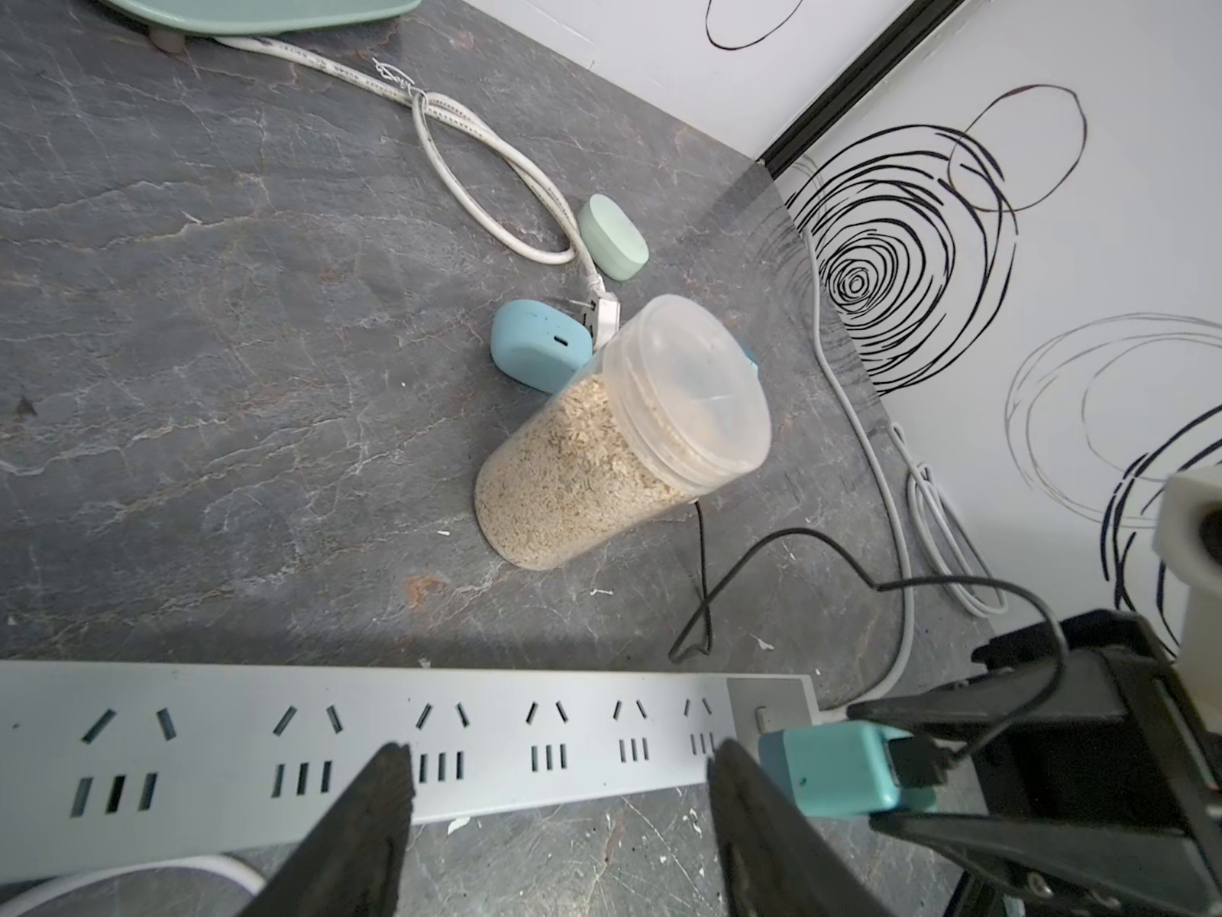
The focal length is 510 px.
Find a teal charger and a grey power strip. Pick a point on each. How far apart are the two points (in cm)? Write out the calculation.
Teal charger: pixel (539, 338), depth ≈ 26.6 cm
Grey power strip: pixel (20, 772), depth ≈ 11.7 cm
Difference in the image plane ≈ 17.0 cm
Depth difference = 26.6 − 11.7 = 14.9 cm
Straight-line distance = √(difference in the image plane² + depth difference²) = √(17.0² + 14.9²) = 22.6 cm
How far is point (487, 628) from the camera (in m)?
0.229
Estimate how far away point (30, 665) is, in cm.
12.5
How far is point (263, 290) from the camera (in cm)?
22.8
